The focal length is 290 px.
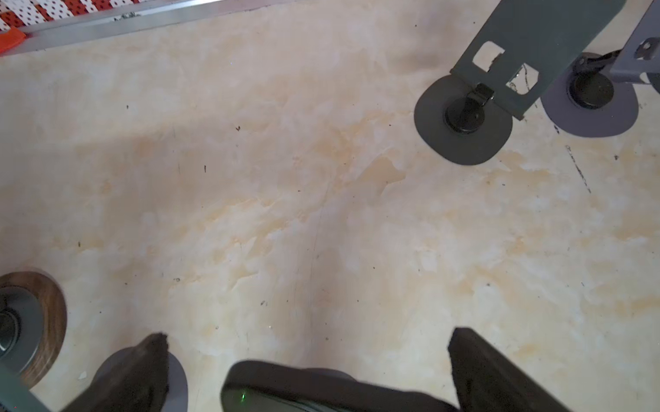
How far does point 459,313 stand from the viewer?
244 mm

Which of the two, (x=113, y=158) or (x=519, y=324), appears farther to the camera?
(x=113, y=158)

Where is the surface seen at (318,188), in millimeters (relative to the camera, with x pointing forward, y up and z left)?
(264, 15, 11)

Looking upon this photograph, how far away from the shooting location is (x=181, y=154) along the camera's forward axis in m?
0.27

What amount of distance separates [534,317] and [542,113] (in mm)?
169

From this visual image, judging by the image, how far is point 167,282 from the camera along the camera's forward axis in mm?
247

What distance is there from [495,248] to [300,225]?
16.3 centimetres

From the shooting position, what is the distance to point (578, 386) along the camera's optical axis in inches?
9.24

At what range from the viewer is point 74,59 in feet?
0.96

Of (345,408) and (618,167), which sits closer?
(345,408)

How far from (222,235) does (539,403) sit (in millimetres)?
234

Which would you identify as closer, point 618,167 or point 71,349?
point 71,349

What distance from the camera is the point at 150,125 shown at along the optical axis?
276mm

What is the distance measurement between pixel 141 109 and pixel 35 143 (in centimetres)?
11.1

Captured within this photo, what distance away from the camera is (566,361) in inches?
9.37

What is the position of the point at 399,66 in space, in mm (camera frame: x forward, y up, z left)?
(288, 130, -68)

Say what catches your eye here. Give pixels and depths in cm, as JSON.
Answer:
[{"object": "phone", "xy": [321, 407], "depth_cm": 8.0}]

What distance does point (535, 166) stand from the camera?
268 millimetres
